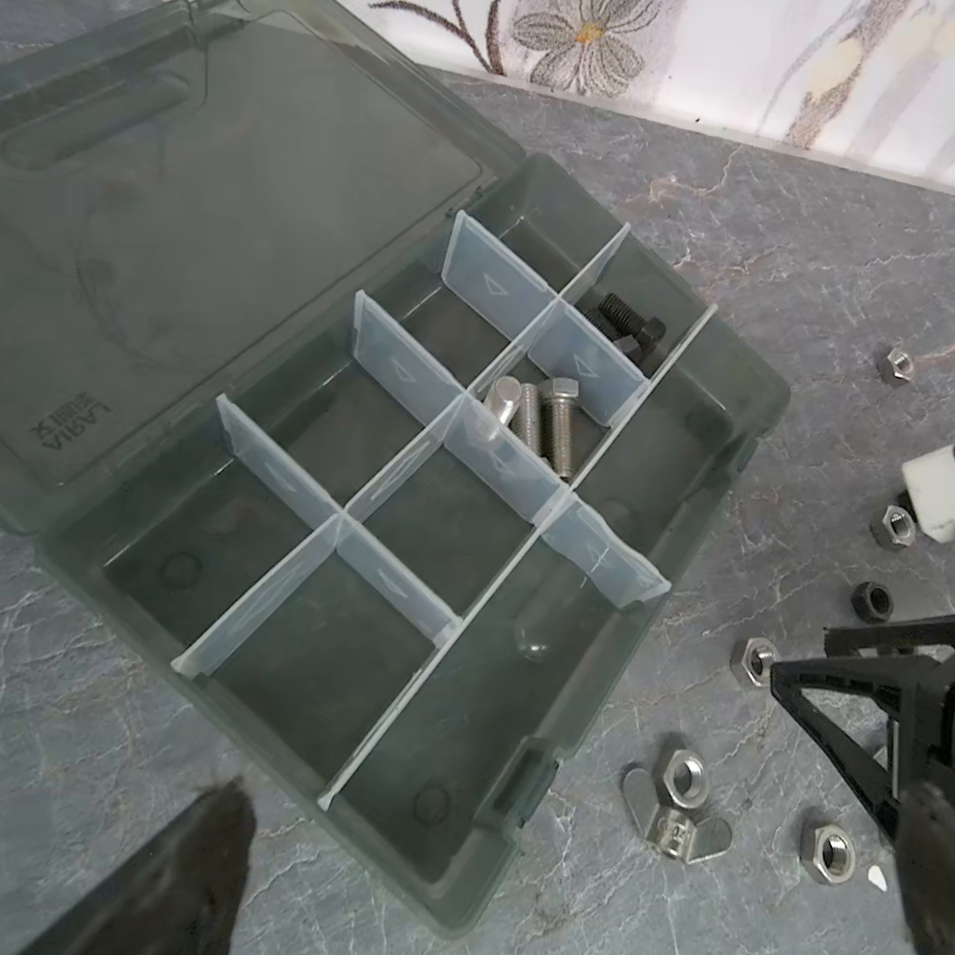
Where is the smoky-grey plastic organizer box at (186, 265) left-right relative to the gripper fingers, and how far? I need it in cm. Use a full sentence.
Lining my fingers up with the smoky-grey plastic organizer box at (186, 265) takes a sideways move of 18.7 cm left.
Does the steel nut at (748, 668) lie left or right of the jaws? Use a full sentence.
The lateral correction needed for the steel nut at (748, 668) is to the right.
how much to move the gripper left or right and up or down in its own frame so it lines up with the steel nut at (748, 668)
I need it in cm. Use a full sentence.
Aligning the claw with the steel nut at (748, 668) in the gripper frame takes 9.6 cm right and 16.2 cm down.
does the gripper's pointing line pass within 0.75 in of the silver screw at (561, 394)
nope
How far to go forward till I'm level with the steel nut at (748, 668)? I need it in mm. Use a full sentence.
Moving straight along its axis, the tool tip reaches the level of the steel nut at (748, 668) after 195 mm.
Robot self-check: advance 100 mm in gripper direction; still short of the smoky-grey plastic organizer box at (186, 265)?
yep
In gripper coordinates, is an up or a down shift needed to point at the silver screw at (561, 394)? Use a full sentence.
In the tool frame, the vertical direction toward the silver screw at (561, 394) is down.
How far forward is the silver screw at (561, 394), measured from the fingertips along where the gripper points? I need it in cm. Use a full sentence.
The fingertips would draw even with the silver screw at (561, 394) after a forward move of 25.9 cm.
